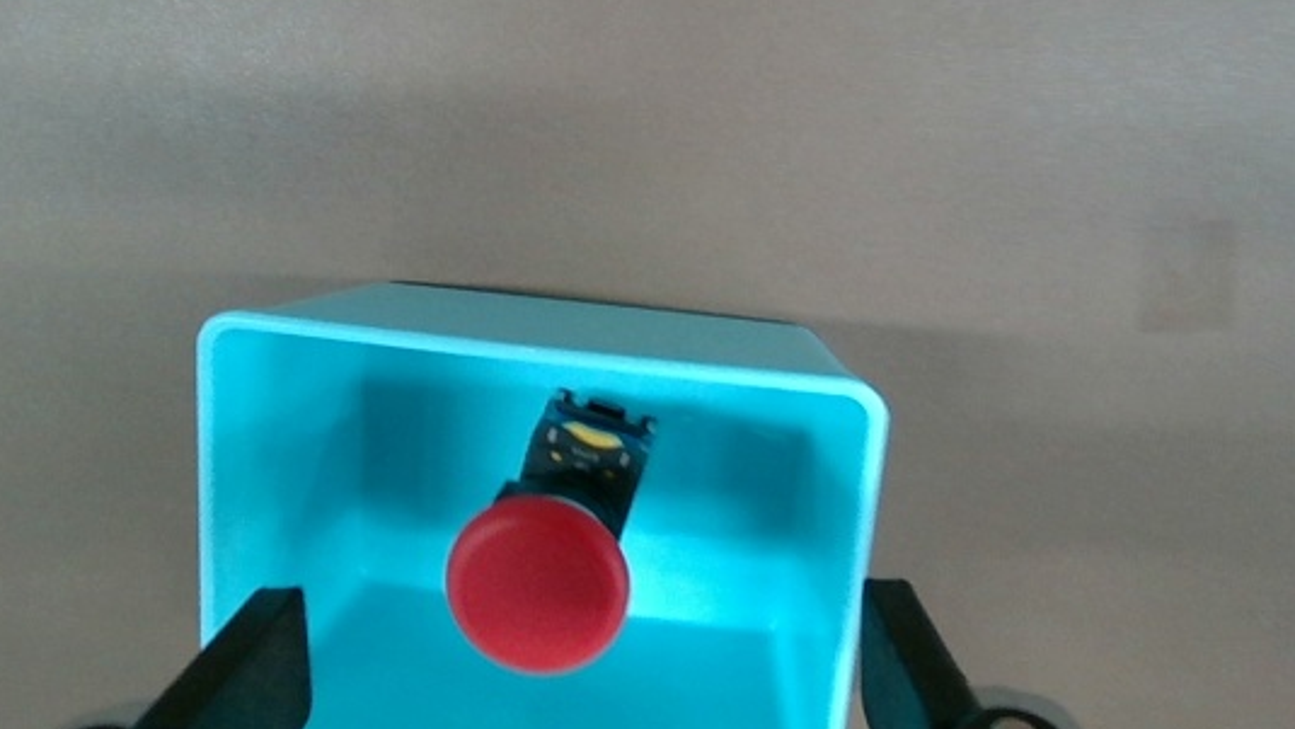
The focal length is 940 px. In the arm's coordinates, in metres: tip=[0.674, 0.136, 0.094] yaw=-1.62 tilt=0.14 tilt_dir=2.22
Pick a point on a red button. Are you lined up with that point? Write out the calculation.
Red button: at (538, 584)
Where the gripper would land: (612, 531)
Offset right in the image: about -0.015 m
Offset up in the image: about -0.010 m
Image right, in the arm's axes = (cos(yaw), sin(yaw)) = (cos(-1.62), sin(-1.62)) = (-0.049, -0.999)
Image up, in the arm's axes = (-sin(yaw), cos(yaw)) = (0.999, -0.049)
Move = offset right * image right + offset up * image up = -0.015 * (-0.049, -0.999) + (-0.010) * (0.999, -0.049) = (-0.009, 0.015) m
Target = tip + move = (0.674, 0.136) + (-0.009, 0.015) = (0.665, 0.151) m
Distance to move = sqrt((-0.009)^2 + 0.015^2) = 0.017 m
Lined up (within 0.02 m)? 0.017 < 0.02, so yes
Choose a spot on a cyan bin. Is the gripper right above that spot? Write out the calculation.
Cyan bin: at (524, 340)
Where the gripper would land: (612, 531)
Offset right in the image: about -0.020 m
Offset up in the image: about 0.036 m
Image right, in the arm's axes = (cos(yaw), sin(yaw)) = (cos(-1.62), sin(-1.62)) = (-0.049, -0.999)
Image up, in the arm's axes = (-sin(yaw), cos(yaw)) = (0.999, -0.049)
Move = offset right * image right + offset up * image up = -0.020 * (-0.049, -0.999) + 0.036 * (0.999, -0.049) = (0.037, 0.018) m
Target = tip + move = (0.674, 0.136) + (0.037, 0.018) = (0.711, 0.154) m
Distance to move = sqrt(0.037^2 + 0.018^2) = 0.041 m
Lined up (within 0.02 m)? 0.041 >= 0.02, so no
